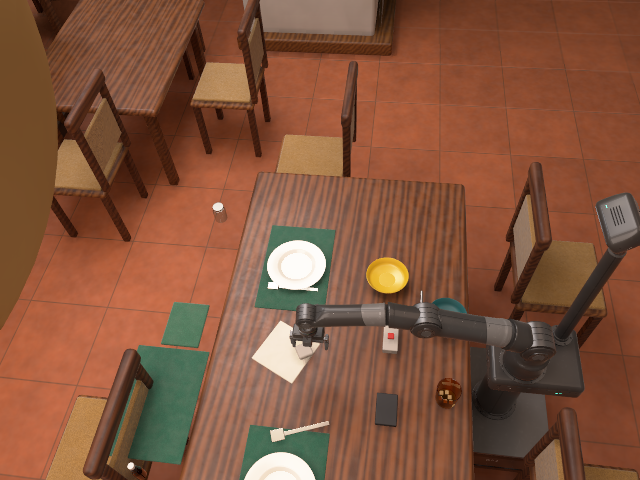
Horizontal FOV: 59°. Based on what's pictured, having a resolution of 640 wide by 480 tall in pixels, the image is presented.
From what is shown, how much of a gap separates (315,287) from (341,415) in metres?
0.564

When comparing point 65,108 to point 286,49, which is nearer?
point 65,108

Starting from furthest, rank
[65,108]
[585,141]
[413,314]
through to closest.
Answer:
[585,141]
[65,108]
[413,314]

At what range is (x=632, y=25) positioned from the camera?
4.670 m

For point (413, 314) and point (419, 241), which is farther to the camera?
point (419, 241)

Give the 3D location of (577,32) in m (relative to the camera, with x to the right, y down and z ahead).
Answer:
(2.123, -1.711, 4.648)

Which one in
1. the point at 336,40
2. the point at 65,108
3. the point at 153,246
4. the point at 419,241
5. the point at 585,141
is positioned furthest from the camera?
the point at 336,40

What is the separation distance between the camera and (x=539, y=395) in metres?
2.584

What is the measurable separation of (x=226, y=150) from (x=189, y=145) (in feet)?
0.926

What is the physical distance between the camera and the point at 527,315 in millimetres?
3156

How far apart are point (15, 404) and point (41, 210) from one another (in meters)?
3.211

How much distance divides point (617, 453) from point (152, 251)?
9.116 ft

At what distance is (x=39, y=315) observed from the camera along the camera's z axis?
329.5 cm

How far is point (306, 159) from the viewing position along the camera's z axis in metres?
3.254

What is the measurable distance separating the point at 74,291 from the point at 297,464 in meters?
2.028

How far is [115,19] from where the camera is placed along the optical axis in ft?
12.404

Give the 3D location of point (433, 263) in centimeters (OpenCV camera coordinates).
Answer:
(50.0, 10.4, 248.4)

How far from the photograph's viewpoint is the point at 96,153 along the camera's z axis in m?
3.029

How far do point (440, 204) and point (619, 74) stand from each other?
2.620 meters

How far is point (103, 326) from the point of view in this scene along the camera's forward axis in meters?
3.234

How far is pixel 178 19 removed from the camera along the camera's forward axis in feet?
12.296

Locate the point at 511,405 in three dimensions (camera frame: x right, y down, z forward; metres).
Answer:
(0.838, 0.724, 2.466)

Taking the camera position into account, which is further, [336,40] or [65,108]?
[336,40]
